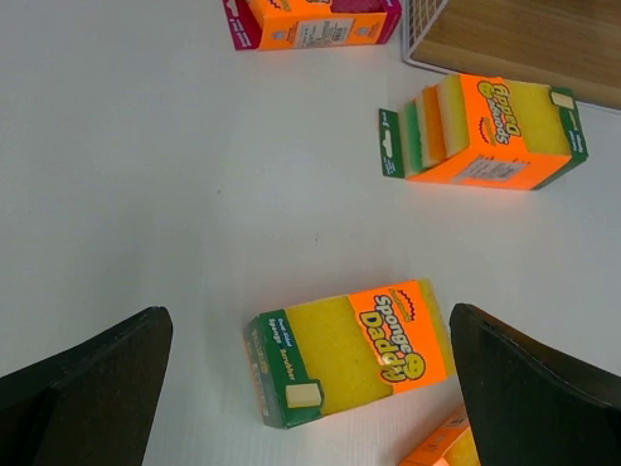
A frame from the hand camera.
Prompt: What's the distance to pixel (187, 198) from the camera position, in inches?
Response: Around 15.1 in.

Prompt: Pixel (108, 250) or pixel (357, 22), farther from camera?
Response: Pixel (357, 22).

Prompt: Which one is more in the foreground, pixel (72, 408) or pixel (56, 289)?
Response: Pixel (72, 408).

